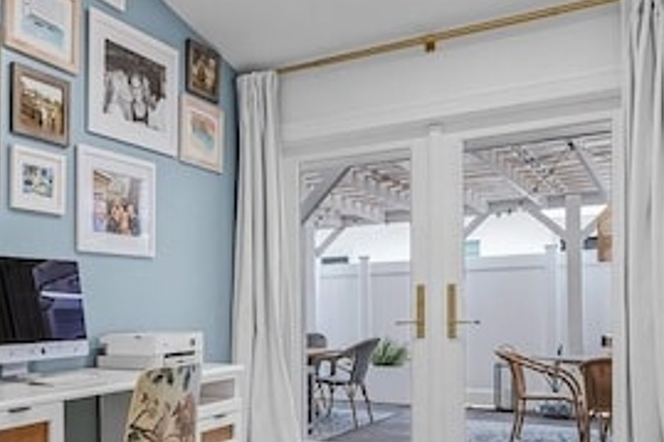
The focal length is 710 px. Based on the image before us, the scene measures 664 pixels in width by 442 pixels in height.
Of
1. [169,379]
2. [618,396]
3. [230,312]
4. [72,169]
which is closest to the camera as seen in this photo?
[169,379]

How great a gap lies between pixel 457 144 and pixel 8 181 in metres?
2.40

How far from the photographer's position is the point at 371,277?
4253 millimetres

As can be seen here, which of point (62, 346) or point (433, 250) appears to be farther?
point (433, 250)

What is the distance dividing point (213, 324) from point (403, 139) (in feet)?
4.83

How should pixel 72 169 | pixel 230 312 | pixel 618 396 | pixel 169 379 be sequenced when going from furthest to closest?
pixel 230 312, pixel 618 396, pixel 72 169, pixel 169 379

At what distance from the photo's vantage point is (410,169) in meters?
4.21

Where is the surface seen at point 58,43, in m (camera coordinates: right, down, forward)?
(-1.16, -0.76, 2.95)

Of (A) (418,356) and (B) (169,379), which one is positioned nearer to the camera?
(B) (169,379)

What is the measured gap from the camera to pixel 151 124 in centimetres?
360

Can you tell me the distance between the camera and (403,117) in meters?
4.14

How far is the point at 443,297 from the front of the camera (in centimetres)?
403

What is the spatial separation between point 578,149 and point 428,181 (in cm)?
71

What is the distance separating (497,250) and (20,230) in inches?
97.8

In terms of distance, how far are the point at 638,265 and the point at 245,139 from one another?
2.09 m

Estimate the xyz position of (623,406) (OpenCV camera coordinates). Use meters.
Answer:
(1.26, 0.85, 3.54)

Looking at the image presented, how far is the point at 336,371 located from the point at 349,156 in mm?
1261

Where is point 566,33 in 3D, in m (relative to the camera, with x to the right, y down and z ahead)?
(1.05, -0.87, 3.95)

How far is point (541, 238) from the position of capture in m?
4.02

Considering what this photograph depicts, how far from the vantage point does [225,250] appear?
13.9ft

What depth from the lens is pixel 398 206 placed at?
167 inches

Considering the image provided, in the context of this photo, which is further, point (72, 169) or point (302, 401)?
point (302, 401)

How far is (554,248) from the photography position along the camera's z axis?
4010 mm
